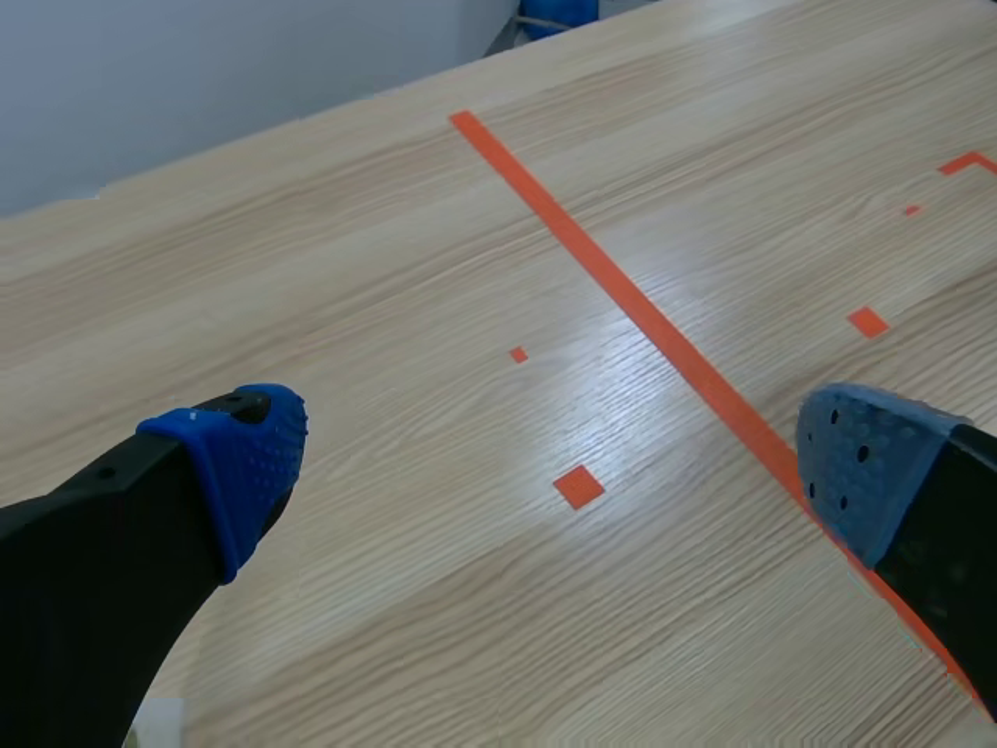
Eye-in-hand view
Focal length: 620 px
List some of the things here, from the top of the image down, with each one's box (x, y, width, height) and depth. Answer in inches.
- blue plastic object: [796, 383, 173, 186], 3.7 in
- blue plastic object: [137, 385, 170, 199], 3.8 in

